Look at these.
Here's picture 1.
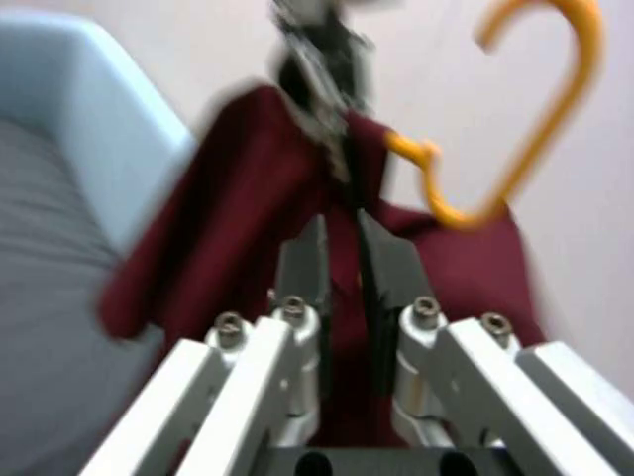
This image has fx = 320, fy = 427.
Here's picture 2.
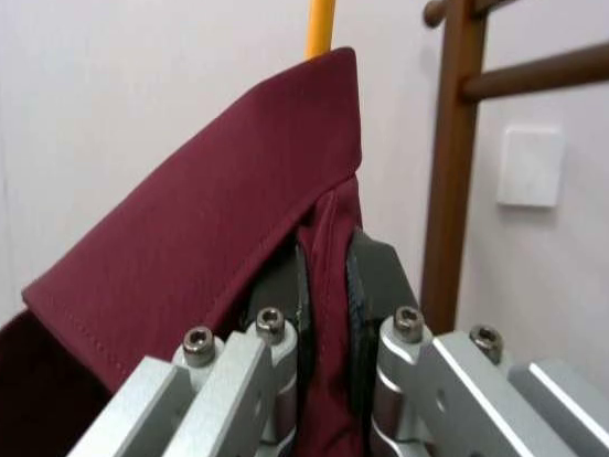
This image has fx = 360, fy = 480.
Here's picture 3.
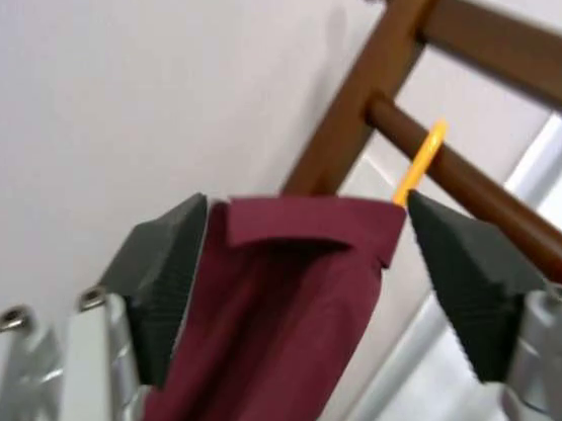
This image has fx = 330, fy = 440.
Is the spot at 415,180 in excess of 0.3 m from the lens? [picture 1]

yes

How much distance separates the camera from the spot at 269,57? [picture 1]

0.799 m

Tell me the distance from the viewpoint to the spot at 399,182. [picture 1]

0.651 m

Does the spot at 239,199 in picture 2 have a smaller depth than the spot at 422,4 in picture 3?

yes

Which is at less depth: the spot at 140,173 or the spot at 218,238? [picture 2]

the spot at 218,238

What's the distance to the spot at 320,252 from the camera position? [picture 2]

0.117 m

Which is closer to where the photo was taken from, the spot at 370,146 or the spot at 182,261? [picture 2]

the spot at 182,261

